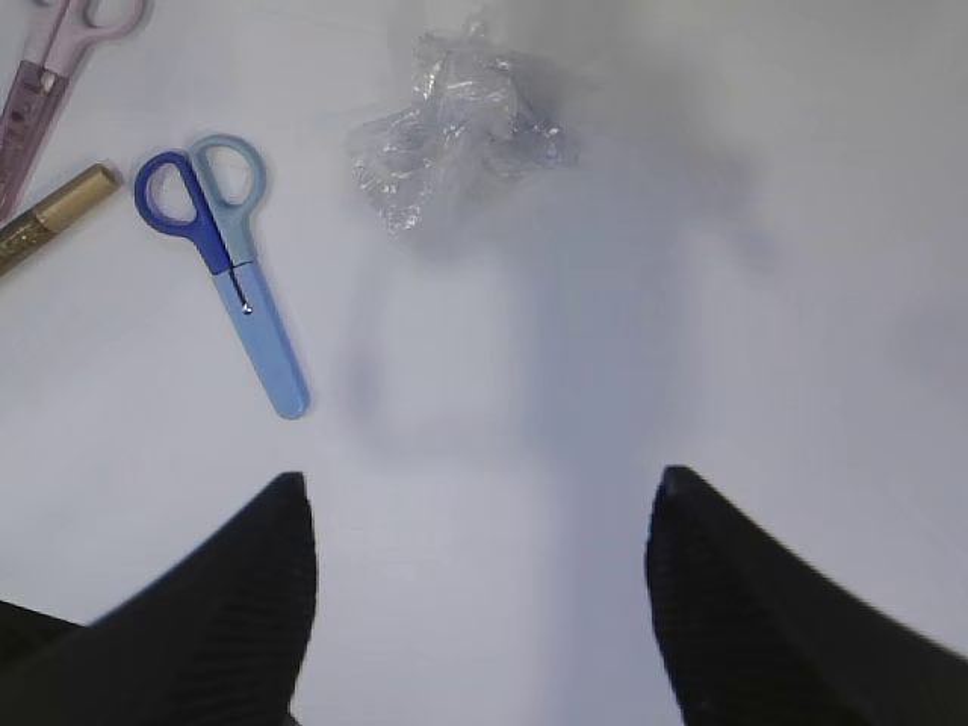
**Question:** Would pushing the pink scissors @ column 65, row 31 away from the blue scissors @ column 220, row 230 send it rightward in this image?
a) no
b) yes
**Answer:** a)

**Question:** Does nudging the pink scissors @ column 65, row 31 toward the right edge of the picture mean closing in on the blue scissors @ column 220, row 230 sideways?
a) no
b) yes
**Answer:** b)

